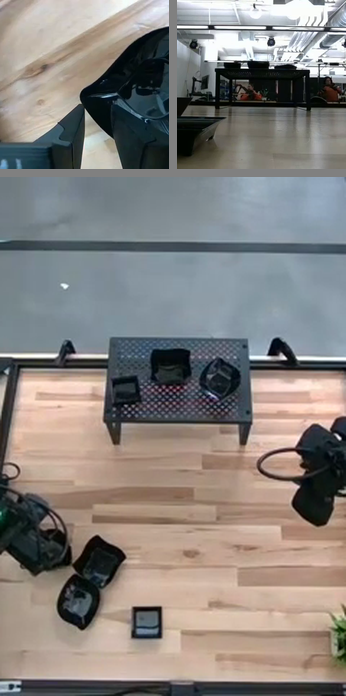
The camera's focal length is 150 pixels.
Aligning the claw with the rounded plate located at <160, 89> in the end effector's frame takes four centimetres to the right and two centimetres up.
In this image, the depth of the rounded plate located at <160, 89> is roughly ten centimetres.
